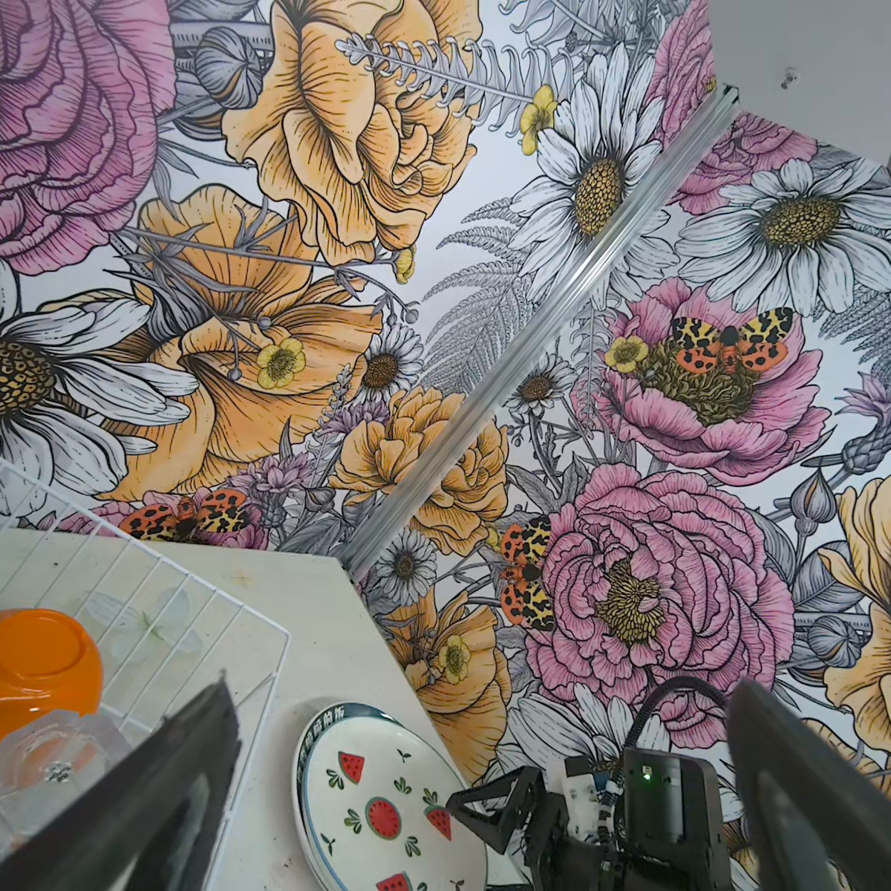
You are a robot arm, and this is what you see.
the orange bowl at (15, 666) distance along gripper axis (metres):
0.161
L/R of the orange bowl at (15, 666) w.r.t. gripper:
left
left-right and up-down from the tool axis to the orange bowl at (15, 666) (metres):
left 0.292, then down 0.178
